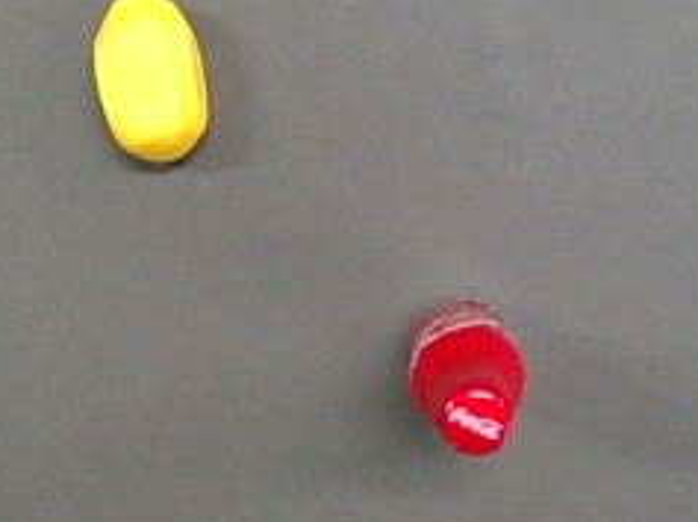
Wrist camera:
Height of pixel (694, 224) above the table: 0.000 metres
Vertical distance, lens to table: 0.601 metres
